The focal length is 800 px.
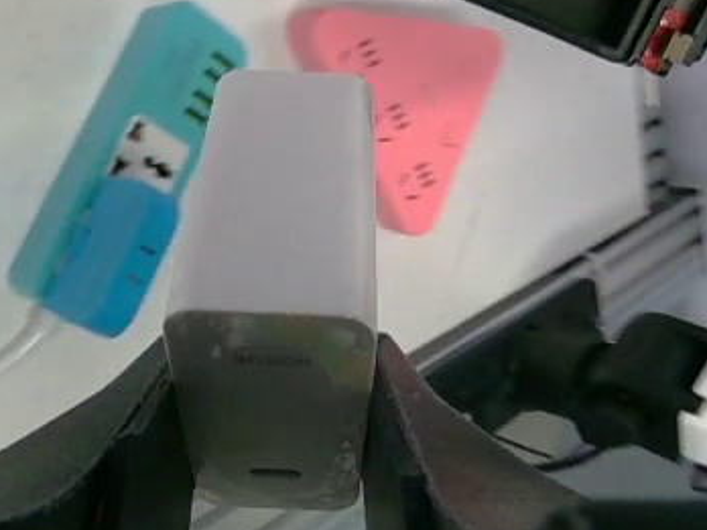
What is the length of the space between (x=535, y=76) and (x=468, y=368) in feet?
0.734

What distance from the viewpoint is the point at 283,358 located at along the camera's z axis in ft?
0.359

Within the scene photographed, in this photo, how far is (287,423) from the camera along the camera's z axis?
4.70 inches

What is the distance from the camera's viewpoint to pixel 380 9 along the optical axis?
492 mm

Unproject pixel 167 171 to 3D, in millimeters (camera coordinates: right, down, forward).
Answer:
(-89, -45, 379)

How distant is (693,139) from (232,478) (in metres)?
0.732

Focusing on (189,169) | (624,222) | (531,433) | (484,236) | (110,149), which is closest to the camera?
(110,149)

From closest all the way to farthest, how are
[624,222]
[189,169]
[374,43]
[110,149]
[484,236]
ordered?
[110,149] < [189,169] < [374,43] < [484,236] < [624,222]

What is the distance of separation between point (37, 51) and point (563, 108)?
1.351ft

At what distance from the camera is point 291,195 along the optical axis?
11.9 cm

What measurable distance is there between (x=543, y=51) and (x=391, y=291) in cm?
22.6

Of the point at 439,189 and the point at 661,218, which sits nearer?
the point at 439,189

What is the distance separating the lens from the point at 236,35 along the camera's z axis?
427mm

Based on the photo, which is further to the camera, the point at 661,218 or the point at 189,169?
the point at 661,218

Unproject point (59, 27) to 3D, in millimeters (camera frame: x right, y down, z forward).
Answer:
(-138, -112, 364)

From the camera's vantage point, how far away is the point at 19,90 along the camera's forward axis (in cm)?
35.6

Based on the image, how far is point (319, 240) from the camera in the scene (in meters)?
0.113

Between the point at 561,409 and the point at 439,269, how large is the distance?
0.134 meters

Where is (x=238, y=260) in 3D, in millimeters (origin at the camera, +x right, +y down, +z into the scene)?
(-16, -1, 110)

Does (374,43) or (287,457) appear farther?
(374,43)

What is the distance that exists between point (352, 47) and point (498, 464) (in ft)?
1.247

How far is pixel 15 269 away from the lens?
0.361 meters

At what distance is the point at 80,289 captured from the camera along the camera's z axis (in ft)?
1.058
